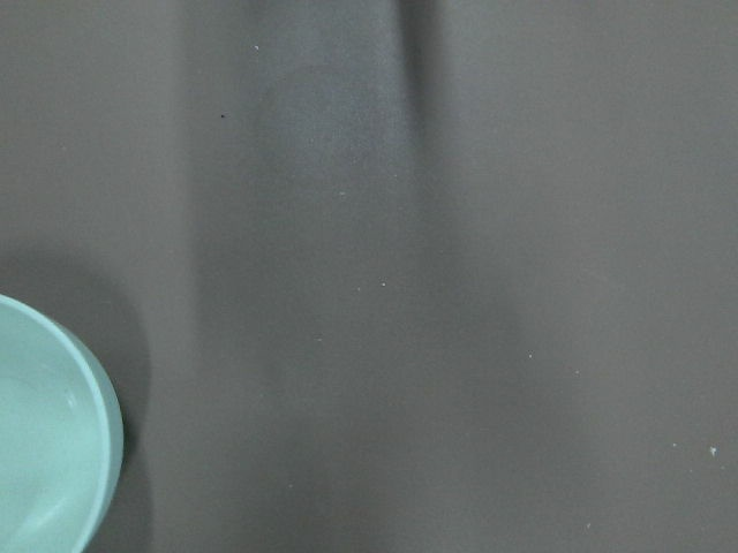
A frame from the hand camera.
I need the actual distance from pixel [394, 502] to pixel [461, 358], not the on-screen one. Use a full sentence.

As the crow flies, pixel [394, 502] to pixel [461, 358] is 3.0 inches.

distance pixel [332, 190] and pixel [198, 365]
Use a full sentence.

The vector from pixel [332, 190] to pixel [198, 365] has a length of 4.4 inches.

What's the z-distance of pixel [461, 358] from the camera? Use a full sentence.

Along the camera's viewing axis, pixel [461, 358] is 10.6 inches out.

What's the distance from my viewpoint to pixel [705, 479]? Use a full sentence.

Looking through the camera, pixel [705, 479] is about 10.4 inches away.

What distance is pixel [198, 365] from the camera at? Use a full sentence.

Seen from the camera, pixel [198, 365] lies at a depth of 10.5 inches.

